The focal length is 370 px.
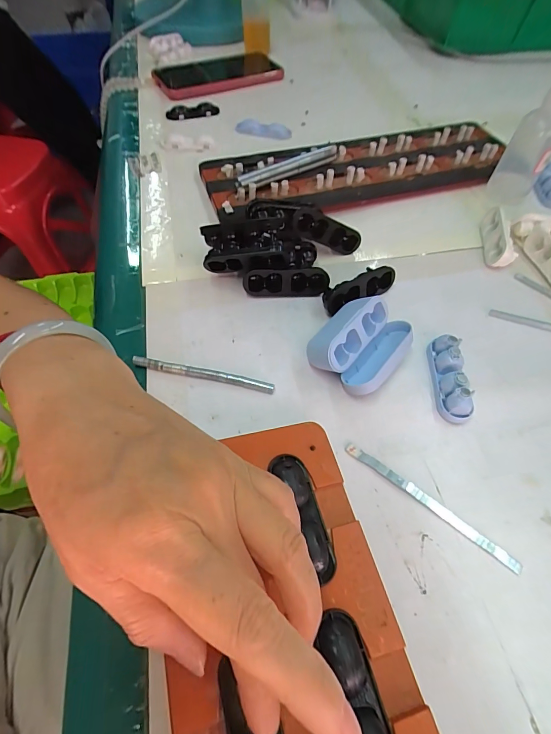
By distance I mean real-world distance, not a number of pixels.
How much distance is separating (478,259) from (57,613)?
44.8 centimetres

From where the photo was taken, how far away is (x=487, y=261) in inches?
12.32

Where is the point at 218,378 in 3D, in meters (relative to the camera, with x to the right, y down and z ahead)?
(-0.037, 0.007, 0.241)

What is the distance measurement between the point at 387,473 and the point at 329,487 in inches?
1.45

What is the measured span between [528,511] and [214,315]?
0.749 feet

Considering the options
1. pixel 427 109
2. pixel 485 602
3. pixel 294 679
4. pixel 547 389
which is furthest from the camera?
pixel 427 109

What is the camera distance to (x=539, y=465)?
8.56 inches

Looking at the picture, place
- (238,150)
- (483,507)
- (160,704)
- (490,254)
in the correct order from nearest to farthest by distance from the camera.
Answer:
(160,704) < (483,507) < (490,254) < (238,150)

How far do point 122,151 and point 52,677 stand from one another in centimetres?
46.9

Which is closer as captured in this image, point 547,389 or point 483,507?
point 483,507

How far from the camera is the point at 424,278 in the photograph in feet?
0.981

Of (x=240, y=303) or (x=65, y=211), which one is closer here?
(x=240, y=303)

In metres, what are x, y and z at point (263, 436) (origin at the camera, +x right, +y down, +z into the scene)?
(-0.007, 0.039, 0.209)

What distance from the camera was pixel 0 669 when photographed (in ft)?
0.865

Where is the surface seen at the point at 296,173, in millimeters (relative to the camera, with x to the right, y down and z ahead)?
(20, -181, 350)

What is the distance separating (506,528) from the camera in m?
0.199

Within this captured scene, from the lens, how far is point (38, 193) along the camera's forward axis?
1034 mm

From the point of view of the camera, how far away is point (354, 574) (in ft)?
0.575

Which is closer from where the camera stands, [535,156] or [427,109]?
[535,156]

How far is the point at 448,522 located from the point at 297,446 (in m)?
0.089

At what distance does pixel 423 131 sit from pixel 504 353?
28.7 centimetres

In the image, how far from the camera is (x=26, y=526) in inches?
13.74

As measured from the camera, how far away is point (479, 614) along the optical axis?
0.584 feet
